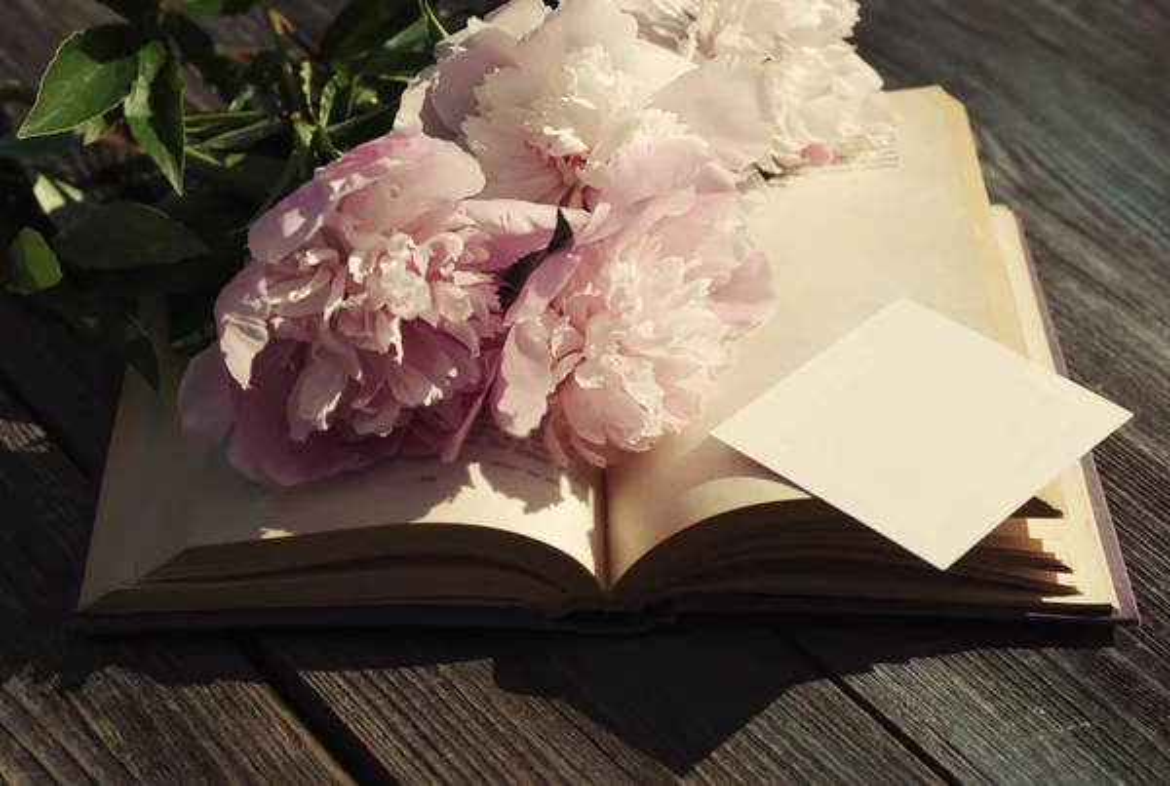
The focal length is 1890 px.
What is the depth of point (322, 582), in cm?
51.9
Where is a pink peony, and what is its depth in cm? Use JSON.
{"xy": [359, 313], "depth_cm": 48.5}
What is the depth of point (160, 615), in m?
0.525
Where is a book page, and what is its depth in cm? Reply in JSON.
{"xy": [379, 494], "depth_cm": 51.3}
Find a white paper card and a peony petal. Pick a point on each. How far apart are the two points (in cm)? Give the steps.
White paper card: at (921, 430), depth ≈ 52.4 cm
Peony petal: at (726, 108), depth ≈ 53.3 cm
Offset in the image plane ≈ 10.5 cm
Depth offset = 53.3 - 52.4 = 0.9 cm
Distance = √(offset in the image plane² + depth offset²) = √(10.5² + 0.9²) = 10.5 cm
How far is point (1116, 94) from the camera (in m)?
0.714
